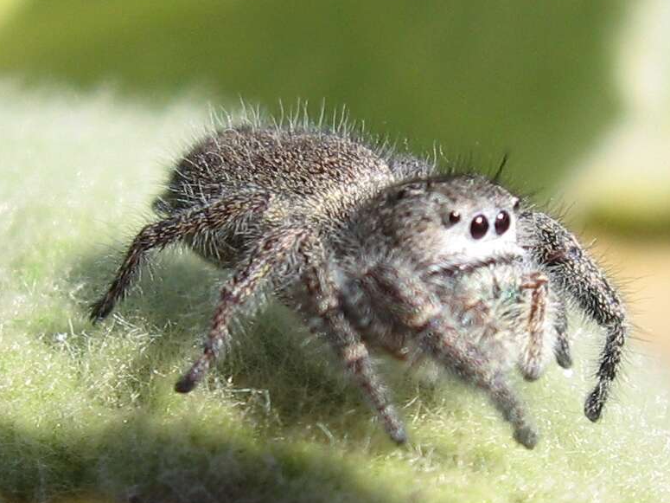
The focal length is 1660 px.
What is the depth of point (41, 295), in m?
0.040
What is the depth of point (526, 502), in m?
0.035
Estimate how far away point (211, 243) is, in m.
0.040
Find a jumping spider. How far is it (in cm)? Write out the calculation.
Position in the image: (380, 263)
Edge pixels: (160, 198), (622, 332)
Apparent span = √((622 − 160)² + (332 − 198)²) = 481 px
Physical span ≈ 1.1 cm
Depth = focal length × physical span / apparent span = 1660 × 1.1 / 481 = 3.8 cm
